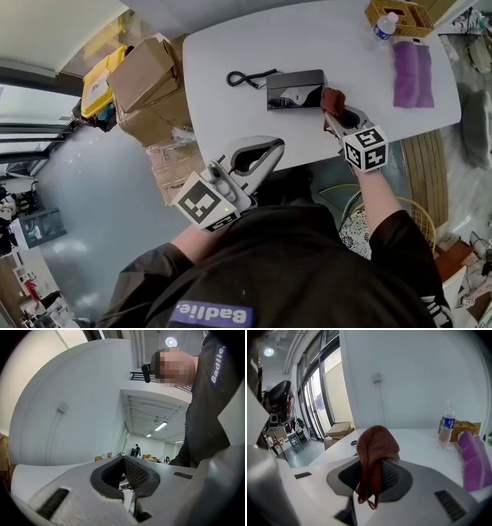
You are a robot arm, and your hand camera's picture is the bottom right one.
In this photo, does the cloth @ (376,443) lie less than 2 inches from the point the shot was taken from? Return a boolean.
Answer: False
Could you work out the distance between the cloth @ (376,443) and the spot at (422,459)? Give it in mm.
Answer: 280
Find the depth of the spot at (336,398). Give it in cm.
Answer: 112.6
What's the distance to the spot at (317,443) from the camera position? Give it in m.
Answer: 2.073
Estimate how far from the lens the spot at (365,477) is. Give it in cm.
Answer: 8.6
